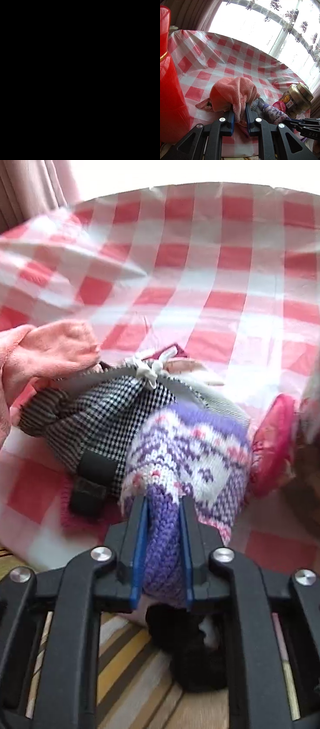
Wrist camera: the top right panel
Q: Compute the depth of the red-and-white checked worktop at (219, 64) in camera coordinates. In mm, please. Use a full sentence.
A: The image puts the red-and-white checked worktop at (219, 64) at a depth of 416 millimeters.
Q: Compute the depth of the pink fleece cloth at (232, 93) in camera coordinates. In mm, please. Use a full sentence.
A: The image puts the pink fleece cloth at (232, 93) at a depth of 108 millimeters.
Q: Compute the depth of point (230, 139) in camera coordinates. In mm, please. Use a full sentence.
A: The image puts point (230, 139) at a depth of 145 millimeters.
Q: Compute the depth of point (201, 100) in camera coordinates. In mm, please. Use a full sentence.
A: The image puts point (201, 100) at a depth of 203 millimeters.
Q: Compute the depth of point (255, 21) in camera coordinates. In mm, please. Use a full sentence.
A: The image puts point (255, 21) at a depth of 474 millimeters.
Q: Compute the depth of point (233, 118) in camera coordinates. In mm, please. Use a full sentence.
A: The image puts point (233, 118) at a depth of 80 millimeters.
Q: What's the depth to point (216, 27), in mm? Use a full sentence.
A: The distance from the camera to point (216, 27) is 493 millimeters.
